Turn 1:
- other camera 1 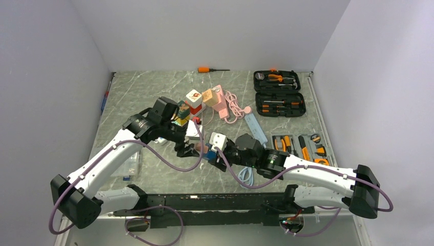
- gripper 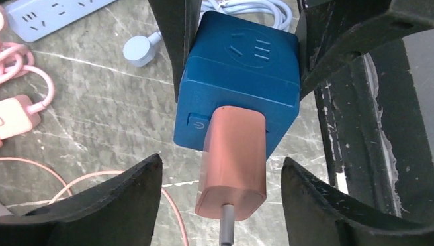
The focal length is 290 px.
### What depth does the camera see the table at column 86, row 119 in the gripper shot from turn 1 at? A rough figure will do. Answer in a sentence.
It's about 0.39m away.

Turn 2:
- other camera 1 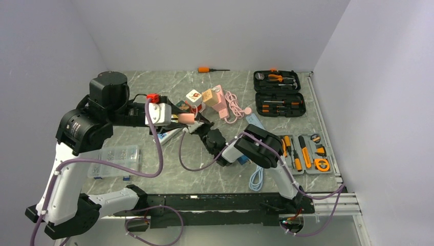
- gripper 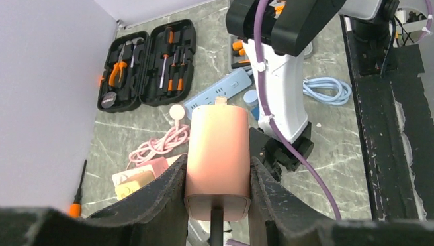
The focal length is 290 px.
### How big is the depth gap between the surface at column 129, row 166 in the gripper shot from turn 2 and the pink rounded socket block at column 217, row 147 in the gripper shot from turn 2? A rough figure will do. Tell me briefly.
0.63m, approximately.

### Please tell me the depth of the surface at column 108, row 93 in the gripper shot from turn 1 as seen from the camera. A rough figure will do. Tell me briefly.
0.39m or so.

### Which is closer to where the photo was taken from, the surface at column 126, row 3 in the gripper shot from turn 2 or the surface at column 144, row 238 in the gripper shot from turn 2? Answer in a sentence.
It looks like the surface at column 144, row 238 in the gripper shot from turn 2 is nearer.

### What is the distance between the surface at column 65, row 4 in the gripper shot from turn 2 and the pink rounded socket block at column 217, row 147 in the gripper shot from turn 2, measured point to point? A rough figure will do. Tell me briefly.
Roughly 0.89m.

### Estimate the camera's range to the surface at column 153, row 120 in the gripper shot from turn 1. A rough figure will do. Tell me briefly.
Somewhere near 0.38m.

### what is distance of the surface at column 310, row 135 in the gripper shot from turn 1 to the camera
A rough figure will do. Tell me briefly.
0.35m from the camera.

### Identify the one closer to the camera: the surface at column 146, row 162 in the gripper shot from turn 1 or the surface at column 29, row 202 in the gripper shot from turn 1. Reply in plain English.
The surface at column 146, row 162 in the gripper shot from turn 1, by the look of it.

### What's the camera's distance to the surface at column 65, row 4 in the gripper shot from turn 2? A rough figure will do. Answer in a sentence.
The depth is 0.83m.

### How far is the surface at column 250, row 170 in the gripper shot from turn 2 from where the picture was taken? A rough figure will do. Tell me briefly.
Approximately 0.12m.

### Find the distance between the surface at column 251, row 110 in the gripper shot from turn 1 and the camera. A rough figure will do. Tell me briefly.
About 0.14m from the camera.

